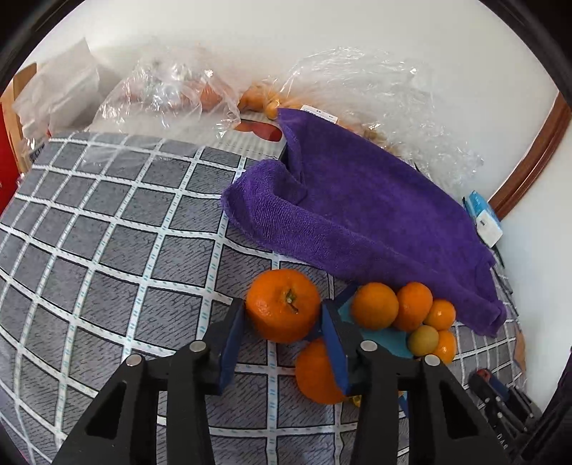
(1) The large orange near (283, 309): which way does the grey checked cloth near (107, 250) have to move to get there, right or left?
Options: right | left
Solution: right
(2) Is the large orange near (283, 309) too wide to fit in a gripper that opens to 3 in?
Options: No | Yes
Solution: No
